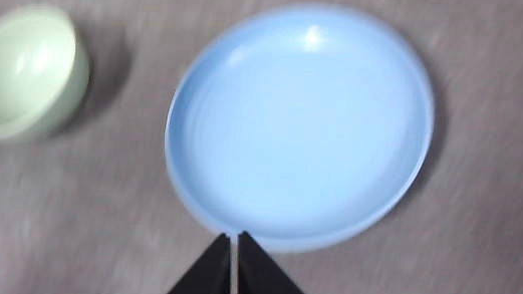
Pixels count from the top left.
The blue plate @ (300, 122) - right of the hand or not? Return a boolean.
True

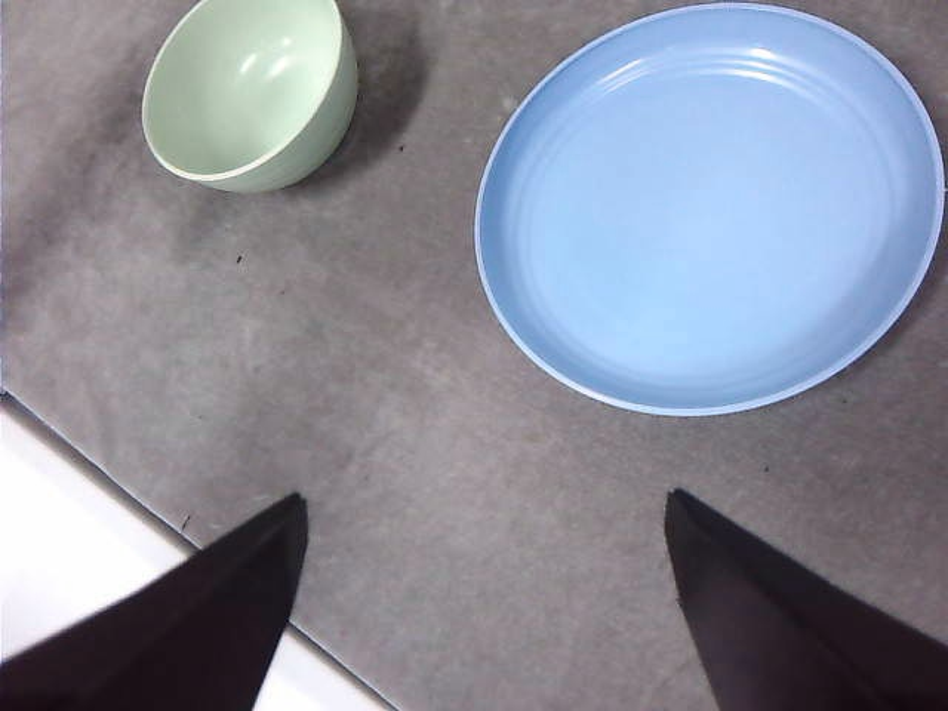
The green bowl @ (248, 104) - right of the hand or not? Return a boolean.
False

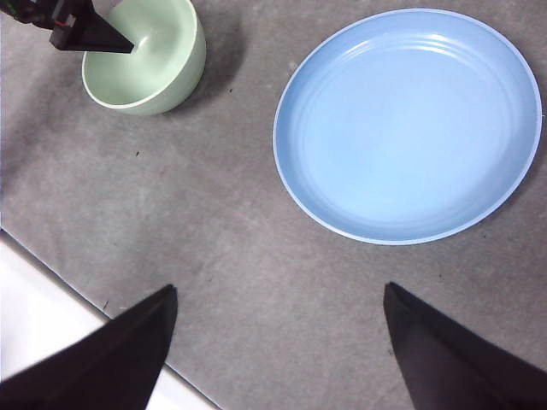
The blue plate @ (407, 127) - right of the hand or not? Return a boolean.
True

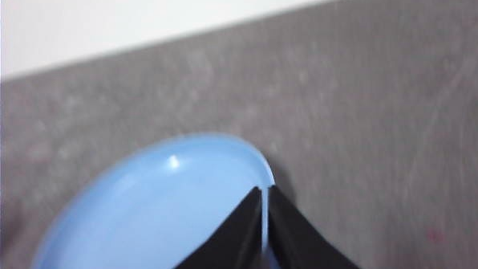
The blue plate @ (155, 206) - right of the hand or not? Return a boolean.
False

